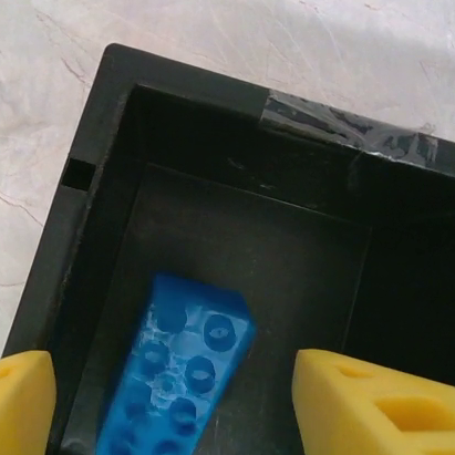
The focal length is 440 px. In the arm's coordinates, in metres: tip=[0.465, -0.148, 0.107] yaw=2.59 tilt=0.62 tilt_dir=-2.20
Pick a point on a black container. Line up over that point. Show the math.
Black container: pixel (60, 264)
Going straight down, the gripper lands at: (164, 344)
Error right in the picture ≈ -0.025 m
Error up in the picture ≈ 0.023 m
Picture right, in the arm's axes = (cos(yaw), sin(yaw)) = (cos(2.59), sin(2.59)) = (-0.852, 0.524)
Picture up, in the arm's axes = (-sin(yaw), cos(yaw)) = (-0.524, -0.852)
Move = error right × picture right + error up × picture up = -0.025 × (-0.852, 0.524) + 0.023 × (-0.524, -0.852) = (0.009, -0.033) m
Target = tip + move = (0.465, -0.148) + (0.009, -0.033) = (0.474, -0.181) m
Length of the move = √(0.009² + (-0.033)²) = 0.034 m
Lined up to begin with (within 0.02 m)? 0.034 ≥ 0.02, so no
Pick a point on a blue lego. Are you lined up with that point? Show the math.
Blue lego: pixel (182, 386)
Going straight down, the gripper lands at: (164, 344)
Error right in the picture ≈ 0.006 m
Error up in the picture ≈ -0.014 m
Picture right, in the arm's axes = (cos(yaw), sin(yaw)) = (cos(2.59), sin(2.59)) = (-0.852, 0.524)
Picture up, in the arm's axes = (-sin(yaw), cos(yaw)) = (-0.524, -0.852)
Move = error right × picture right + error up × picture up = 0.006 × (-0.852, 0.524) + (-0.014) × (-0.524, -0.852) = (0.002, 0.015) m
Target = tip + move = (0.465, -0.148) + (0.002, 0.015) = (0.467, -0.133) m
Length of the move = √(0.002² + 0.015²) = 0.015 m
Lined up (within 0.02 m)? 0.015 < 0.02, so yes
